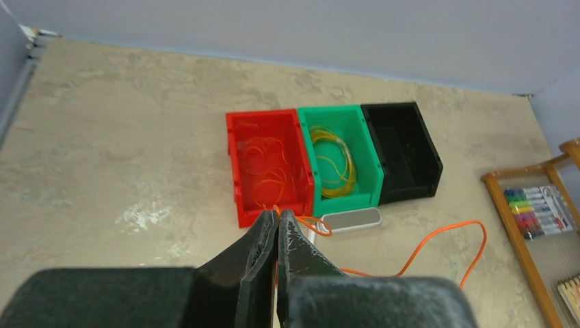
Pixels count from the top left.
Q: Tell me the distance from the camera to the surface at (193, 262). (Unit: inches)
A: Roughly 17.6 inches.
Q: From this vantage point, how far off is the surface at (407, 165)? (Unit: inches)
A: Roughly 23.5 inches.
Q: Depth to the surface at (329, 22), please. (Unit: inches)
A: Roughly 22.0 inches.
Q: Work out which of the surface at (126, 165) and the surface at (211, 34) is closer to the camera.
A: The surface at (126, 165).
